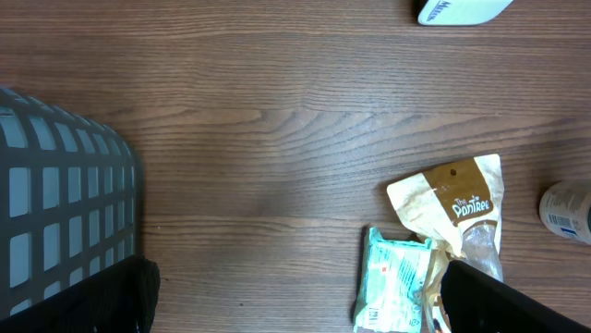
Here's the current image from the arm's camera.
Must the jaws be moved left so they line up with the grey basket at pixel column 70, row 166? Yes
The grey basket at pixel column 70, row 166 — how far ahead of the fingertips along the approach axis (cm)? A rough figure will do. Spell it out. Eleven centimetres
